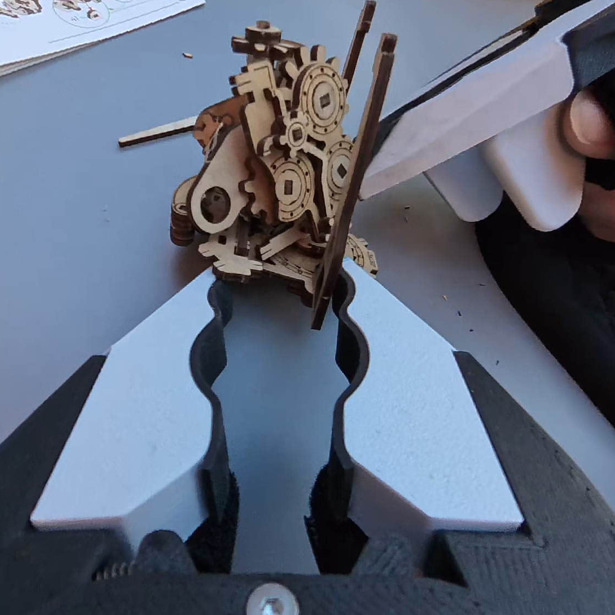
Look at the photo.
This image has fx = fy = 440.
Which object has the greater depth, the dark side slat located at 352,176 or the spot at 542,164? -> the spot at 542,164
distance from camera to the wooden gear model located at 272,147? -> 118 millimetres
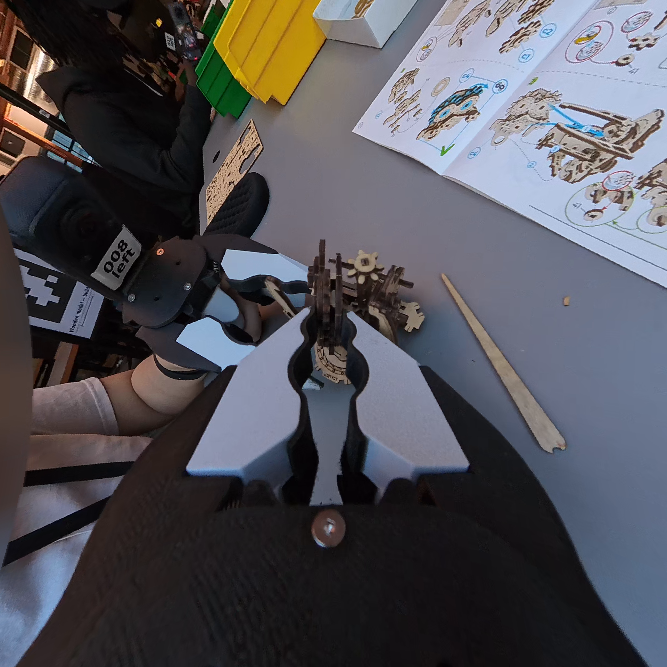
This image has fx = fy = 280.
Which object has the greater depth, the punched wooden sheet located at 231,170 or the seated person located at 126,119? -> the seated person
distance from camera to the loose wooden stick located at 501,364? -> 136 millimetres
